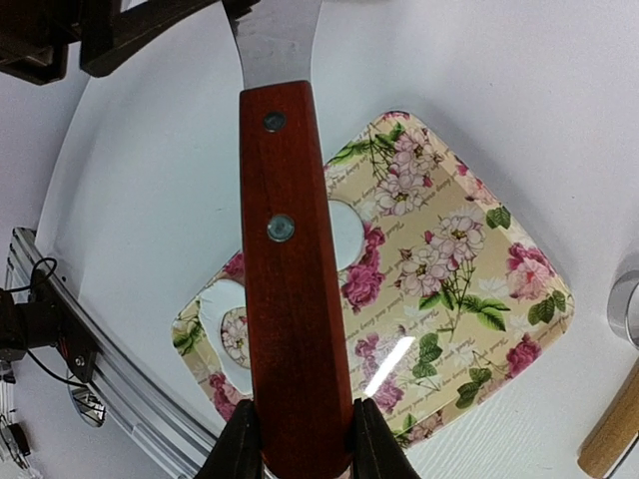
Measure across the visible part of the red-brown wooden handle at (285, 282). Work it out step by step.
Physical span ≈ 2.2 cm
Endpoints: (246, 287), (336, 277)
Apparent span = √((336 - 246)² + (287 - 277)²) = 91 px
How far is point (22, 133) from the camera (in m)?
0.374
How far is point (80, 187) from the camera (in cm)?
40.3
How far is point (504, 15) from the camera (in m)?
0.227
